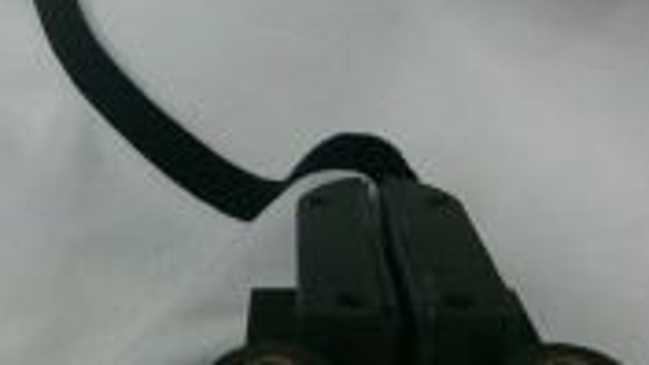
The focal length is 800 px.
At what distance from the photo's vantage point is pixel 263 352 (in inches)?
2.87

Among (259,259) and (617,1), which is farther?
(617,1)

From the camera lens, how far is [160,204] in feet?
0.488

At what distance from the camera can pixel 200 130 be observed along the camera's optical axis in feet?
0.505

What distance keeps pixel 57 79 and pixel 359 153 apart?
6.9 centimetres

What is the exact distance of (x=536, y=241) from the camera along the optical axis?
132 millimetres

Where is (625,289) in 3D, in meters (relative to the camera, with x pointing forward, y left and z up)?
(0.126, -0.047, -0.017)

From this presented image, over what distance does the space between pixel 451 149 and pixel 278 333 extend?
0.069 metres

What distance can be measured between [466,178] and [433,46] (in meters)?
0.028

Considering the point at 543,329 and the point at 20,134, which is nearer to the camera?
the point at 543,329

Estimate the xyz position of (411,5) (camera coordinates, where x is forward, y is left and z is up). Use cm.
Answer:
(15.6, -1.7, 3.4)

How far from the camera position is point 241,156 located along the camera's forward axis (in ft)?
0.491

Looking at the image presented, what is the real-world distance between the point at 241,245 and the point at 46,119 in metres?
0.059

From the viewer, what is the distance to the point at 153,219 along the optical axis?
5.83 inches

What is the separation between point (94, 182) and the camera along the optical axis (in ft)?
0.506

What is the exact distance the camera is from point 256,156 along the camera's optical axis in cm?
14.9

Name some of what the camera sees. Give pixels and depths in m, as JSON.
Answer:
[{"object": "white garment", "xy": [558, 38], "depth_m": 0.146}]
